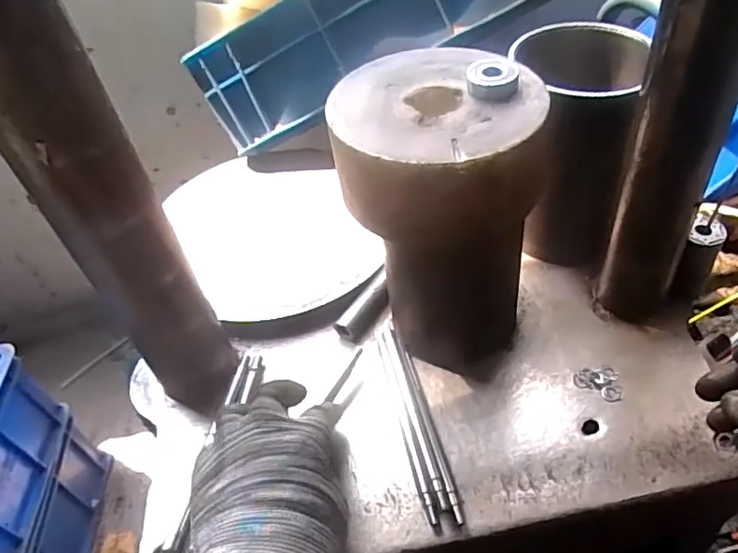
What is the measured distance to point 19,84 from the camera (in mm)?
317

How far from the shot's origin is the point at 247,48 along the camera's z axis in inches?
25.50

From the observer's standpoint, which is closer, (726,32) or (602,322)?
(726,32)

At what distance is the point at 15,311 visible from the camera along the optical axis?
3.870 feet

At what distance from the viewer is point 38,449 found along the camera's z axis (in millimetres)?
824

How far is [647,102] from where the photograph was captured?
0.391 m

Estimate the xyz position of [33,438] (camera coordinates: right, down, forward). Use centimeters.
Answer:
(-43.1, 21.2, 81.8)

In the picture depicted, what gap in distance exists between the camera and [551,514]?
40.4cm

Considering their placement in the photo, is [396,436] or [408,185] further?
[396,436]

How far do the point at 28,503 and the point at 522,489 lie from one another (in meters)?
0.665

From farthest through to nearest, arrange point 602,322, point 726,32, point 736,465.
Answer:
point 602,322 → point 736,465 → point 726,32

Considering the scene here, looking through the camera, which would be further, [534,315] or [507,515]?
[534,315]

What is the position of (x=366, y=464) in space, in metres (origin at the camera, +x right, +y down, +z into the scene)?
(-0.001, 0.147, 0.455)

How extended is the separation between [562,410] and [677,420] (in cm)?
9.0

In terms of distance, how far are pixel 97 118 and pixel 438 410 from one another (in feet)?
1.017

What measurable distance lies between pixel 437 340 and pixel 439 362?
26 millimetres

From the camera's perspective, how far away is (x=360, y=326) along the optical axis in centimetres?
53.1

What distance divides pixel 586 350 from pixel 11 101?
1.417 ft

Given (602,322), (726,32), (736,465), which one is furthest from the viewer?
(602,322)

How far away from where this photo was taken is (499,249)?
434 millimetres

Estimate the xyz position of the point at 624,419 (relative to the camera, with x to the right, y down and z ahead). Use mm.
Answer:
(204, 114, 443)

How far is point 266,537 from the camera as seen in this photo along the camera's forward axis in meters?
0.337

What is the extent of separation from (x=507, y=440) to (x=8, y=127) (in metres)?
0.376
